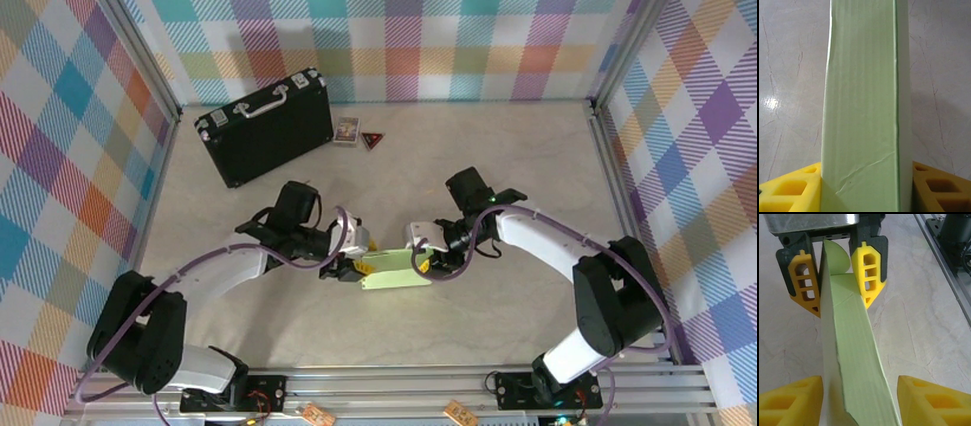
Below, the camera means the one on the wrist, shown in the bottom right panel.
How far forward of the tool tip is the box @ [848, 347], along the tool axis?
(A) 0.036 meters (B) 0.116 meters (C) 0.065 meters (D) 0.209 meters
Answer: (A)
